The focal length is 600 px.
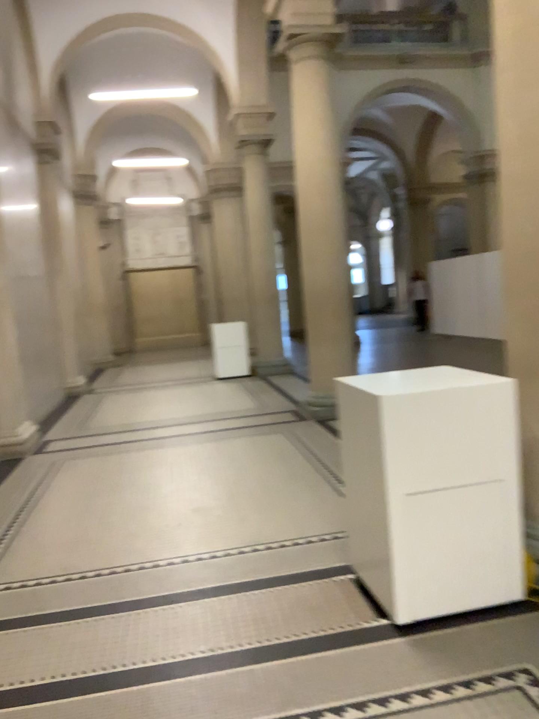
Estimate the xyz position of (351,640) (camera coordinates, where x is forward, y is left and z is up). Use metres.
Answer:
(2.46, -0.33, -1.15)

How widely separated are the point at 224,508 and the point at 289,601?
1.37 m

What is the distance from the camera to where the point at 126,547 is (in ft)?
11.9

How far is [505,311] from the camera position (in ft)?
9.48

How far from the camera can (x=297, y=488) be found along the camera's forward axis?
14.5 ft

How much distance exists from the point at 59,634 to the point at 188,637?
605 millimetres

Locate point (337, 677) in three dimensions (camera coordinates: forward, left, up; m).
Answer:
(2.25, -0.25, -1.19)

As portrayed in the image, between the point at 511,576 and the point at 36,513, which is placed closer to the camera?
the point at 511,576

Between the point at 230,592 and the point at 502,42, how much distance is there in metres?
2.85

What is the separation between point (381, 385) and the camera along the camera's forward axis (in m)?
2.61

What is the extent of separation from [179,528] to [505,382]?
2267mm

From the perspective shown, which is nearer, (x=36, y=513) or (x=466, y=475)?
(x=466, y=475)

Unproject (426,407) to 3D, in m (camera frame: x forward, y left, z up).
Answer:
(2.45, -0.63, -0.20)

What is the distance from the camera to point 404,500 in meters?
2.49

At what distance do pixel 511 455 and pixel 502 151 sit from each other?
4.49ft

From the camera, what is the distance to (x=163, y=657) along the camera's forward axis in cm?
246

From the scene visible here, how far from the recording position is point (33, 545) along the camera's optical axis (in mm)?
3787

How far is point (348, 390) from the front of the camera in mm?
2730

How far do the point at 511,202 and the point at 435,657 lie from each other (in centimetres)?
196

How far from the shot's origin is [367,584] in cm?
277
